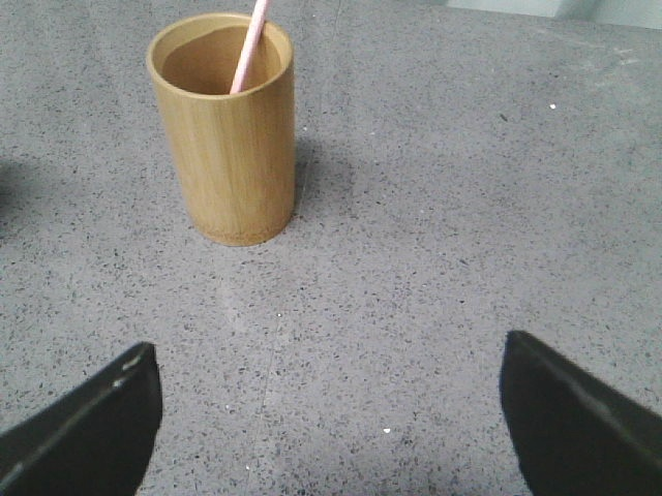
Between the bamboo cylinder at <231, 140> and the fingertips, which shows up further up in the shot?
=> In the shot, the bamboo cylinder at <231, 140> appears further up.
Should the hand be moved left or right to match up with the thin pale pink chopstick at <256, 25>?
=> Left, I think.
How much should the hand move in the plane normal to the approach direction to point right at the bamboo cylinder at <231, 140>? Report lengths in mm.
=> Move the gripper 57 millimeters left and 22 millimeters up.
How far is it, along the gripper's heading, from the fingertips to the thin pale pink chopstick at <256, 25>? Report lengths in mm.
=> That'd be 224 millimeters.
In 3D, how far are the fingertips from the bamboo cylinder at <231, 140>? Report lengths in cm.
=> I estimate 19.0 centimeters.
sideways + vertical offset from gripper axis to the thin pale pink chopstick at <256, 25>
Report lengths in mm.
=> You'd move 46 millimeters left and 81 millimeters up.
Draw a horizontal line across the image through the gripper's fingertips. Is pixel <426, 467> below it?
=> Yes.
